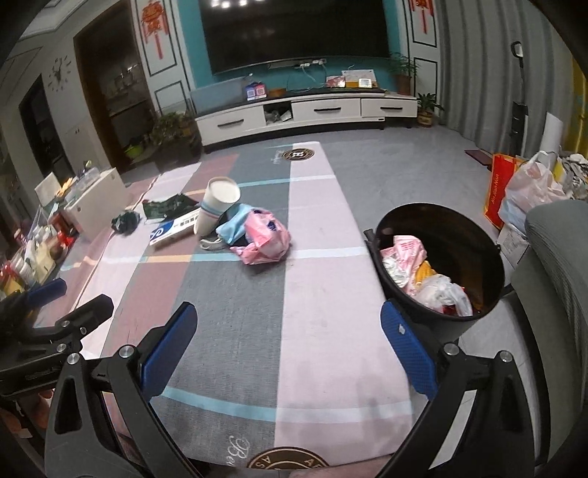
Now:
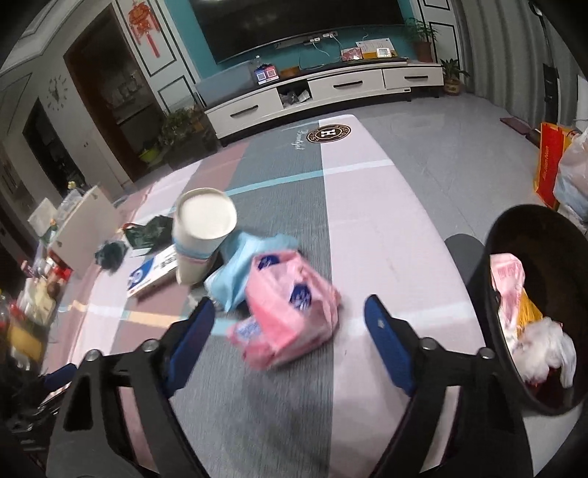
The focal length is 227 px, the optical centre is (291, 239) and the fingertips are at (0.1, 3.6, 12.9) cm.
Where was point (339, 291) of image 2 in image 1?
[291, 238]
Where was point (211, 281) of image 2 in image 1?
[220, 228]
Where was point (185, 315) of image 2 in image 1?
[196, 253]
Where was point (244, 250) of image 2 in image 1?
[243, 210]
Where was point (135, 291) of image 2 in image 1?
[157, 241]
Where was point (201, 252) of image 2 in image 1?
[219, 211]
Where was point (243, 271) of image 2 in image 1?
[242, 220]
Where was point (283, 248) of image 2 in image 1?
[263, 213]
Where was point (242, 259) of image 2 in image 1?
[241, 215]
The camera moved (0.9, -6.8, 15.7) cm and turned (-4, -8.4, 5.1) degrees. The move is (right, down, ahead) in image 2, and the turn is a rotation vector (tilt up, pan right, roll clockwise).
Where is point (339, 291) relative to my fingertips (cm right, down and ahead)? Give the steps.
Same point in image 1: (291, 238)
Lens distortion: small
With the camera's turn undone = (291, 238) rotated by (4, 8.4, -5.1) degrees = (324, 221)
Disparity in y = 221 − 291 = -70 px
Pixels from centre = 221 − 239 = -18 px
Depth = (focal length × move down − pixels from centre × move ahead) ÷ disparity = (227 × (-6.8) − (-18) × 15.7) ÷ (-70) = (-1543.6 − (-282.6)) ÷ (-70) = -1261 ÷ (-70) = 18.0 cm
Right of the camera ≈ 4.0 cm
Down from the camera ≈ 4.3 cm
From the fingertips = (right, down, depth) − fingertips = (4.0, 4.3, 18.0) − (0.1, 3.6, 12.9) = (3.9, 0.7, 5.1) cm
Would closing now pinch that exact spot? no
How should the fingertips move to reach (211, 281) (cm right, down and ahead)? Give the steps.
Same point in image 1: (220, 228)
Lens distortion: small
With the camera's turn undone = (220, 228) rotated by (4, 8.4, -5.1) degrees = (254, 217)
Disparity in y = 217 − 281 = -64 px
Pixels from centre = 217 − 239 = -22 px
Depth = (focal length × move down − pixels from centre × move ahead) ÷ disparity = (227 × (-6.8) − (-22) × 15.7) ÷ (-64) = (-1543.6 − (-345.4)) ÷ (-64) = -1198.2 ÷ (-64) = 18.7 cm
Right of the camera ≈ -7.0 cm
Down from the camera ≈ 3.7 cm
From the fingertips = (right, down, depth) − fingertips = (-7.0, 3.7, 18.7) − (0.1, 3.6, 12.9) = (-7.1, 0.1, 5.8) cm
Would closing now pinch that exact spot? no
